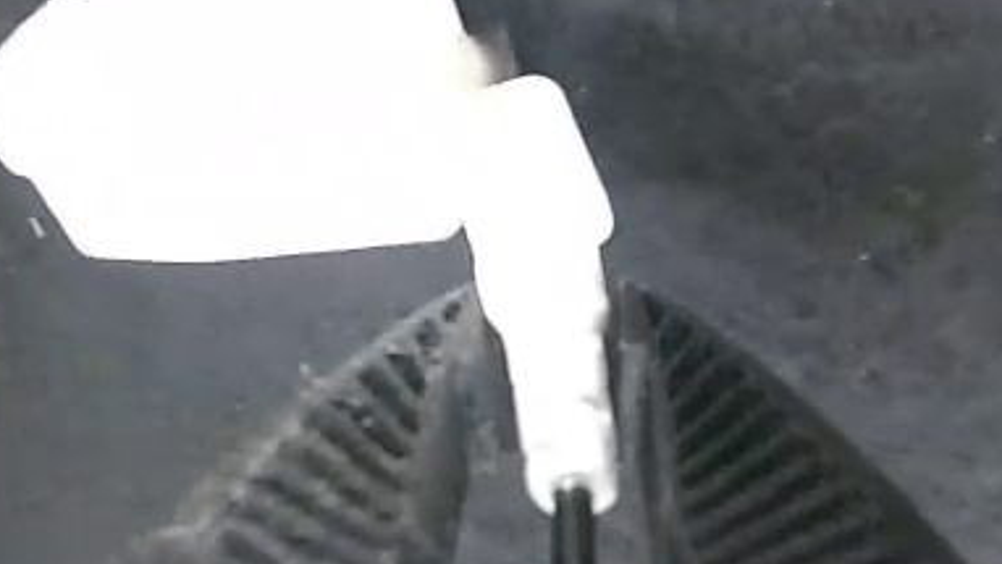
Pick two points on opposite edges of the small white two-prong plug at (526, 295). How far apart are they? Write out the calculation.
Physical size ≈ 1.3 cm
Edges: (479, 297), (607, 292)
Size in the image = sqrt((607 - 479)^2 + (297 - 292)^2) = 128 px
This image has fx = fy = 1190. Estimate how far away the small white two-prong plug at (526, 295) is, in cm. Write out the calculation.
Depth = focal length * physical size / size in the image = 1190 * 1.3 / 128 = 12.1 cm
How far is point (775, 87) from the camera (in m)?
0.133
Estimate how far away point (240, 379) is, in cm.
17.3
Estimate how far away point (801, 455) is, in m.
0.101
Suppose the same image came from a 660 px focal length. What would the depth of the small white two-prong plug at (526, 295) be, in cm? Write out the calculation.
Depth = focal length * physical size / size in the image = 660 * 1.3 / 128 = 6.7 cm
